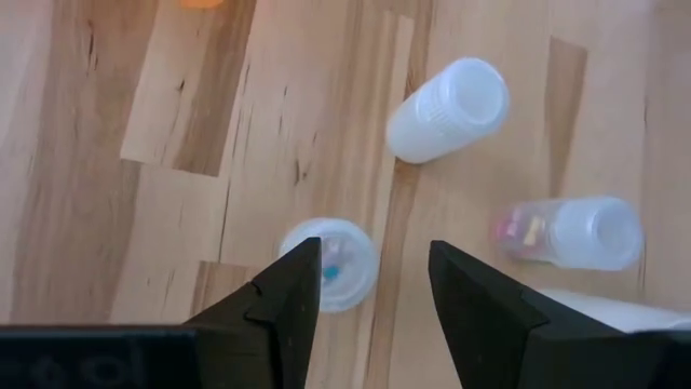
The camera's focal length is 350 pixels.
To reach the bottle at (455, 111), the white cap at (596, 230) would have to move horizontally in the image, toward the left.
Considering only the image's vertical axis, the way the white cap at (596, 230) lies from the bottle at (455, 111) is down.
